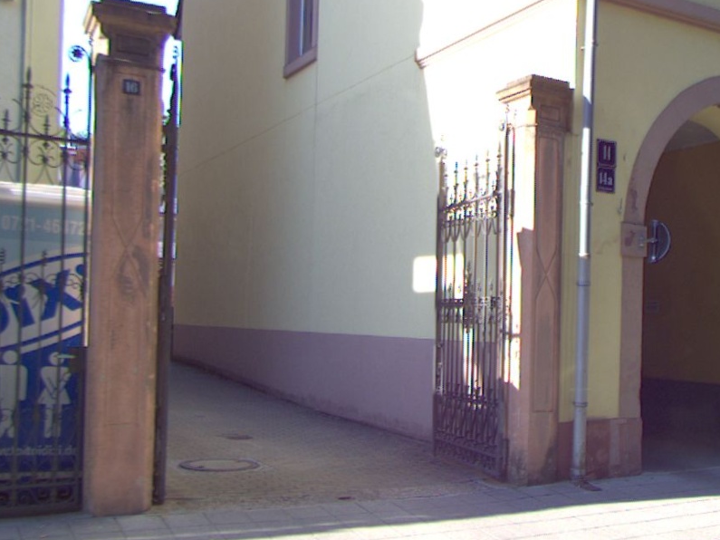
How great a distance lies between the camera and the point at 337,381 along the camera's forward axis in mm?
12636

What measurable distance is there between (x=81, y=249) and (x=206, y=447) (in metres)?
3.18

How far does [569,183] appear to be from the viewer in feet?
26.5

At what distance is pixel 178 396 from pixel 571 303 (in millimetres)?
7271

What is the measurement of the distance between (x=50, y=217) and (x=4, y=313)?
2.37 feet

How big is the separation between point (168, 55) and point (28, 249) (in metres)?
1.69

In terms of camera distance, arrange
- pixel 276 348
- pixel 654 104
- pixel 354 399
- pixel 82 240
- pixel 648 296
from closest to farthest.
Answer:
pixel 82 240
pixel 654 104
pixel 354 399
pixel 648 296
pixel 276 348

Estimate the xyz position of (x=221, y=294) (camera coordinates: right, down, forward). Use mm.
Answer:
(-2633, 461, 17724)

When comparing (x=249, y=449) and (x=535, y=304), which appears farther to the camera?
(x=249, y=449)

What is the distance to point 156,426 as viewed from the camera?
666cm

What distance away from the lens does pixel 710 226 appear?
11993 millimetres

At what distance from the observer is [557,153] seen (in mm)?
8002

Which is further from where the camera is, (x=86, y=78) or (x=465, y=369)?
(x=465, y=369)

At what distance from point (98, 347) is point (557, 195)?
413 centimetres

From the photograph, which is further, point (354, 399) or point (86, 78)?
point (354, 399)

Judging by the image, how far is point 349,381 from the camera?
40.2 feet

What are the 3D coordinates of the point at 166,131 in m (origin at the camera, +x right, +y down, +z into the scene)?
(-1.40, -0.98, 6.82)

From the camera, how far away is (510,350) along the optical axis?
785cm

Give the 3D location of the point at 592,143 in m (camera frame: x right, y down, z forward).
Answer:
(2.17, -1.13, 8.12)

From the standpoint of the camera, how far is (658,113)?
8.58m

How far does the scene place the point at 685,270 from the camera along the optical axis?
1244cm

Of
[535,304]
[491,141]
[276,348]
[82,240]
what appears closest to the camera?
[82,240]

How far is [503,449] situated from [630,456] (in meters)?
1.39
